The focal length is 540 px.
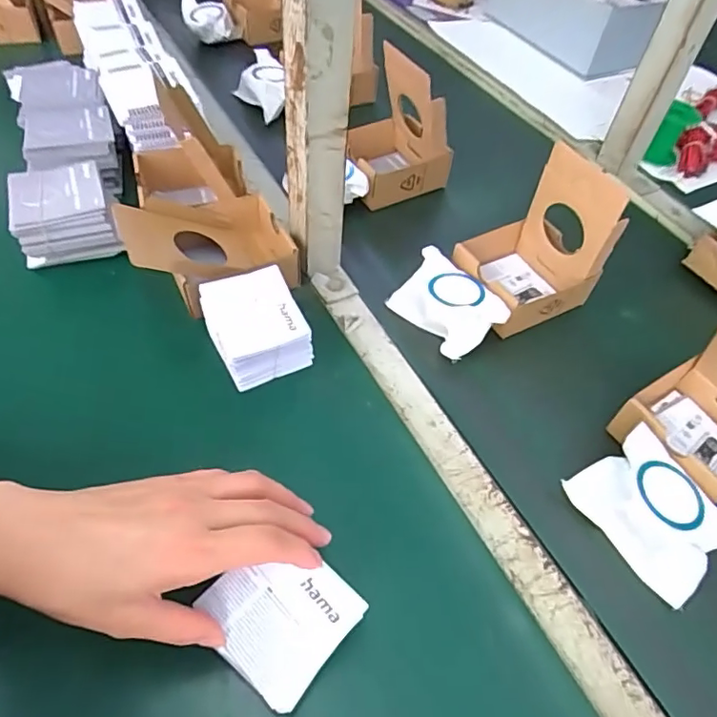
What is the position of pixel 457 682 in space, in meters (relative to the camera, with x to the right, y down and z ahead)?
(0.067, 0.221, 0.371)

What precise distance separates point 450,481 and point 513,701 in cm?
15.2

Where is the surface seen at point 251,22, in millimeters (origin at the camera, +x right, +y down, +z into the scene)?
(-178, -558, 904)

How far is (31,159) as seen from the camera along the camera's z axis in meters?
0.555

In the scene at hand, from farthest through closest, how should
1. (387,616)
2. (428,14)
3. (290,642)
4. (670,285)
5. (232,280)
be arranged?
(428,14), (670,285), (232,280), (387,616), (290,642)

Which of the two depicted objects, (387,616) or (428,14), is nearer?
(387,616)

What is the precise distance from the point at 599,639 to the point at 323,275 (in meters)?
0.388

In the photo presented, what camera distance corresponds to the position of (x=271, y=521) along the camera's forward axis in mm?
305

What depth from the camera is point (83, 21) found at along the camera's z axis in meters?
0.733

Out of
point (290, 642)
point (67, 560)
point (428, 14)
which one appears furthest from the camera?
point (428, 14)

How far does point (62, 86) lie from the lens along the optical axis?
0.645 m

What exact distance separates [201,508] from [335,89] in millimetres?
322

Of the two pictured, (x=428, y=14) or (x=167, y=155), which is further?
(x=428, y=14)

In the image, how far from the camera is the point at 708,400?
487 mm

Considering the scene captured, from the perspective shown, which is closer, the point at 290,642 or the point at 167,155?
the point at 290,642

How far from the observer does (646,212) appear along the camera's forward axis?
0.681 m

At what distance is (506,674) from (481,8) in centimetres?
109.2

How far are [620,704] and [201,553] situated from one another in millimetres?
287

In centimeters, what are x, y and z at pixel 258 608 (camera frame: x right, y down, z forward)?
(-5.9, 14.9, 32.4)

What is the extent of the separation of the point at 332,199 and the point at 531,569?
0.352 metres

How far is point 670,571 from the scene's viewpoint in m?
0.392

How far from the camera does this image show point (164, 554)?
270 millimetres

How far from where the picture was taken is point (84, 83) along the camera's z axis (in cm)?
64.3
